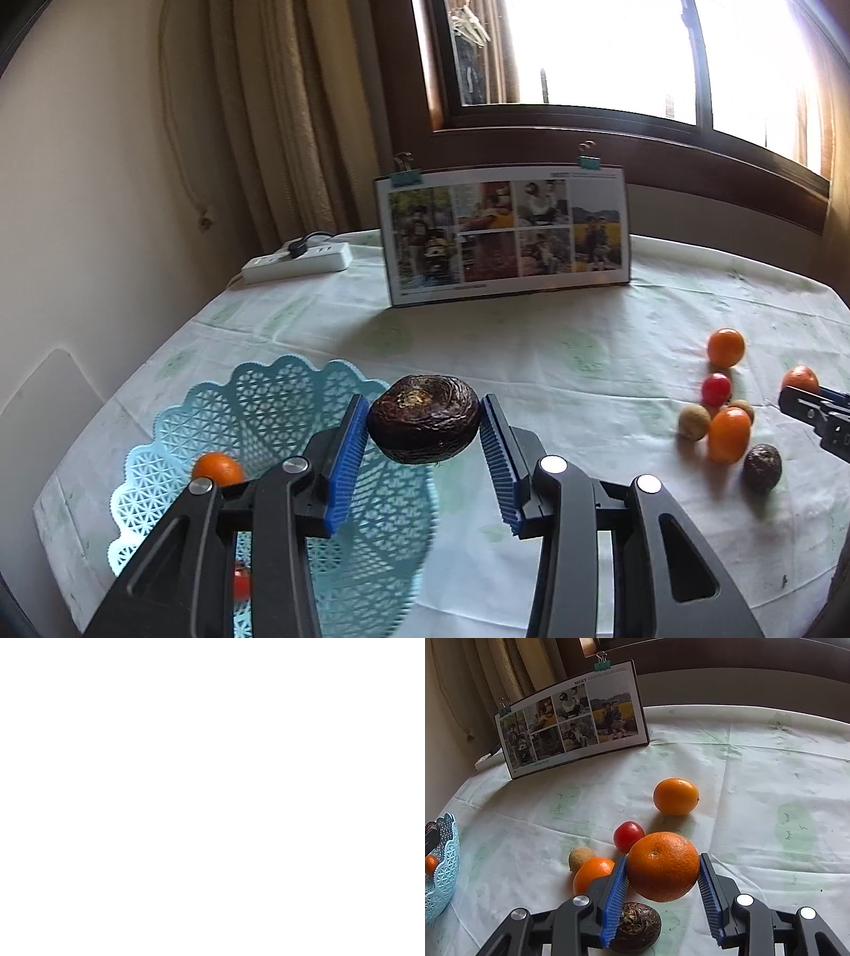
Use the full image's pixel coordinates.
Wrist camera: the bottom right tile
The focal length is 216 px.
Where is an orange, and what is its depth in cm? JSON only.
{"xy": [663, 866], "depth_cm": 9.9}
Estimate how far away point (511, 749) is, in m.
0.337
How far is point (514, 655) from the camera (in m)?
0.511
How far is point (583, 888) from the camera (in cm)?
14.3
